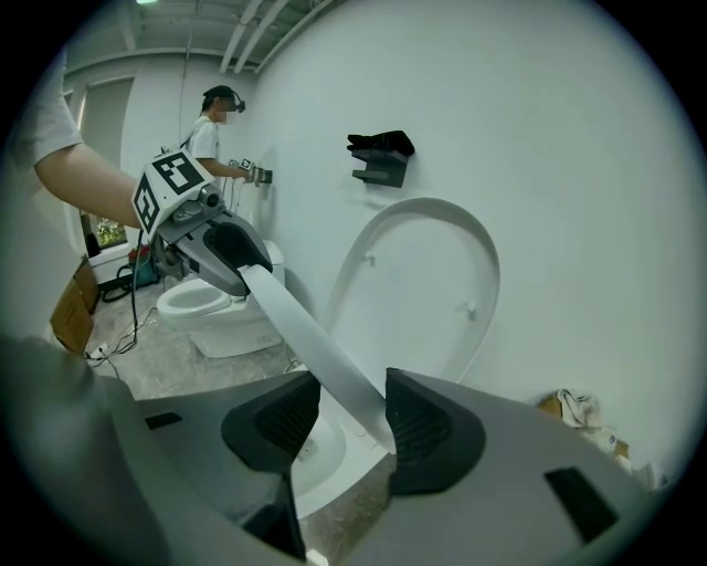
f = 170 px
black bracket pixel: <381, 154>
